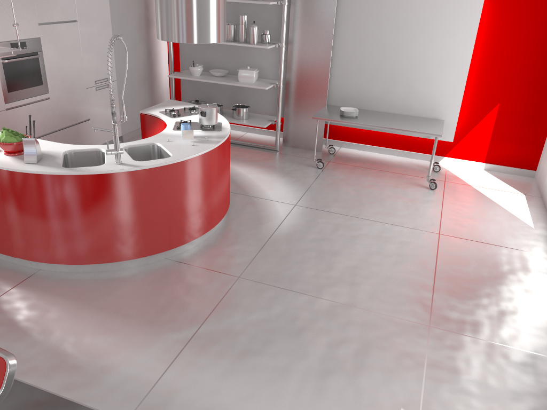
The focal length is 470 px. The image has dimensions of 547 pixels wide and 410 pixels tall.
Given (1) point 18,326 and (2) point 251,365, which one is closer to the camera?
(2) point 251,365

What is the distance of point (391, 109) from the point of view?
6.25 metres

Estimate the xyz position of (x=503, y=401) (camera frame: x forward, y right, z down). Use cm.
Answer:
(282, 137, 117)

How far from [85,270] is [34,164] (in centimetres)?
92

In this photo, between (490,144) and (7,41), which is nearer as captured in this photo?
(7,41)

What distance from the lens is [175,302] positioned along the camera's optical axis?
3.52 m

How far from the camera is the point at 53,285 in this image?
364cm

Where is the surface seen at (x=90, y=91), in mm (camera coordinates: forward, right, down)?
(5935, -2299, -1429)

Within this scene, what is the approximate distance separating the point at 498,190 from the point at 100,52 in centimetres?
523

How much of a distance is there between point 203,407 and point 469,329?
1.96m

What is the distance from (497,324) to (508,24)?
394 centimetres

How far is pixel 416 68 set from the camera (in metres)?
5.94

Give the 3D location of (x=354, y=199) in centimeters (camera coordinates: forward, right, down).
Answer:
(533, 92, -6)

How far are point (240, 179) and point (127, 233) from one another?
2.18 m

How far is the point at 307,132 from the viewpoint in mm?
6708

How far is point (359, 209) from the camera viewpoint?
511 cm

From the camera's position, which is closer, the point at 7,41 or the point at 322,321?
the point at 322,321

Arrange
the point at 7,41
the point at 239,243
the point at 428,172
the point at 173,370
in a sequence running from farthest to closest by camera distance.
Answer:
1. the point at 428,172
2. the point at 7,41
3. the point at 239,243
4. the point at 173,370

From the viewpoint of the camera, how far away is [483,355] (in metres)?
3.17

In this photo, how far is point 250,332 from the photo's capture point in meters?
3.26

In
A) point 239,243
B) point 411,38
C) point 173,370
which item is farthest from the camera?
point 411,38

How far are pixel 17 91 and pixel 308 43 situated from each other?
3505 millimetres

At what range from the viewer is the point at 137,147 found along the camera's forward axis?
13.2ft
